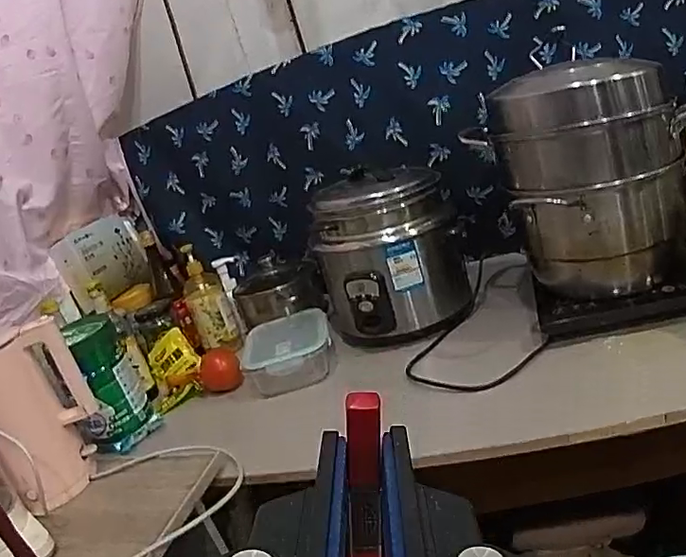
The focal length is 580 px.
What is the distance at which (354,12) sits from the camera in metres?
1.16

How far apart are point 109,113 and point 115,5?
0.841 ft

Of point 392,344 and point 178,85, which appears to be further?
point 178,85

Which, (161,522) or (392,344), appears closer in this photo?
(161,522)

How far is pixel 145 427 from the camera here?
90.0 cm

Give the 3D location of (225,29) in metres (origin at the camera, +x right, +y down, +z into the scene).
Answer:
(-0.269, -0.567, 1.234)

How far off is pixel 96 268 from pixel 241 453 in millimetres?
587

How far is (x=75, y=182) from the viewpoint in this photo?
3.728 feet

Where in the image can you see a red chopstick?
(362, 427)

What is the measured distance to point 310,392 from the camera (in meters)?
0.90

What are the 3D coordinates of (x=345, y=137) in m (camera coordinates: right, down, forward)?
(0.005, -0.282, 1.154)

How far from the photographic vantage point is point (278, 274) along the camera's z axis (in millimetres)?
1172

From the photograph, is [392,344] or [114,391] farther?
[392,344]

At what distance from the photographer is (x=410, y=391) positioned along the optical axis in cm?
80.9

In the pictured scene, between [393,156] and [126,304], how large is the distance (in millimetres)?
616

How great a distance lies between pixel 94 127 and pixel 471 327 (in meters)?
0.86

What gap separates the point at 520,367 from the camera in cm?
76.3

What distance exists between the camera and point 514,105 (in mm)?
755
